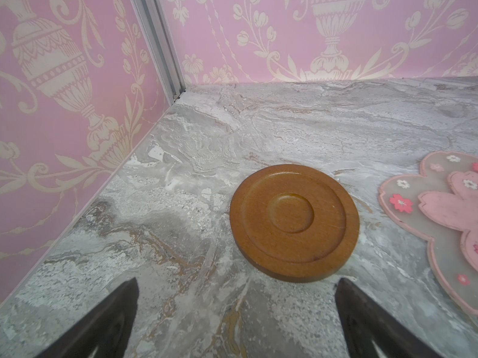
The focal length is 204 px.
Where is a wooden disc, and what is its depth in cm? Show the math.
Location: (293, 221)
Endpoints: (230, 223), (359, 223)
Size in the image = 359 - 230 = 129 px
Real size ≈ 10.7 cm
Depth = focal length · real size / size in the image = 204 · 10.7 / 129 = 16.9 cm
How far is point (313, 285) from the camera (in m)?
0.149
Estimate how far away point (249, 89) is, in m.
0.379
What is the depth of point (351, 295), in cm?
8.2
